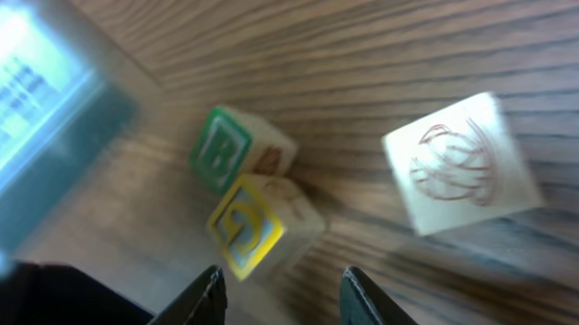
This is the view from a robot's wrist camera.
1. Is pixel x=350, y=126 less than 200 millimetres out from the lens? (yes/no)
yes
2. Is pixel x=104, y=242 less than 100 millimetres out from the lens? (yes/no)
no
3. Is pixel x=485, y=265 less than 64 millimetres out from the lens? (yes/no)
no
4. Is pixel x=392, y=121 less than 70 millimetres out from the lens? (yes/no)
no
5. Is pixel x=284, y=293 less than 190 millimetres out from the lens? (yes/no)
yes
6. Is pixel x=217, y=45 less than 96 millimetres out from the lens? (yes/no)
no
